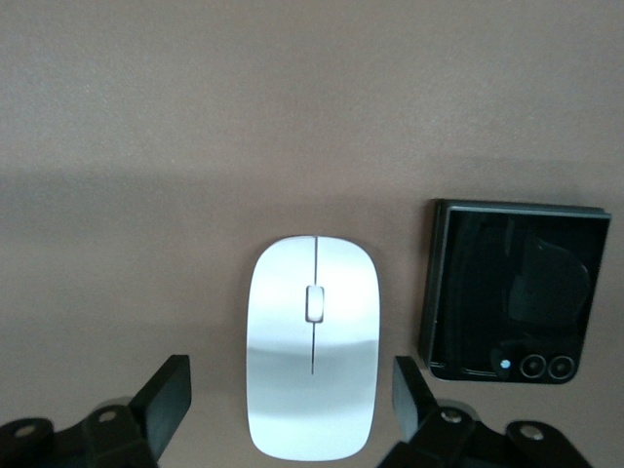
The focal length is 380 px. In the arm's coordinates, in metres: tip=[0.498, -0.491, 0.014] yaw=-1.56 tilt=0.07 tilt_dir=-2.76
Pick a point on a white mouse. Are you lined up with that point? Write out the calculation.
White mouse: pixel (313, 360)
Where the gripper would land: (291, 381)
Gap right in the image ≈ 0.009 m
Gap up in the image ≈ 0.012 m
Image right, in the arm's axes = (cos(yaw), sin(yaw)) = (cos(-1.56), sin(-1.56)) = (0.011, -1.000)
Image up, in the arm's axes = (-sin(yaw), cos(yaw)) = (1.000, 0.011)
Move = gap right × image right + gap up × image up = 0.009 × (0.011, -1.000) + 0.012 × (1.000, 0.011) = (0.012, -0.009) m
New position = tip + move = (0.498, -0.491) + (0.012, -0.009) = (0.510, -0.500) m
Distance to move = √(0.012² + (-0.009)²) = 0.015 m
Lined up (within 0.02 m)? 0.015 < 0.02, so yes
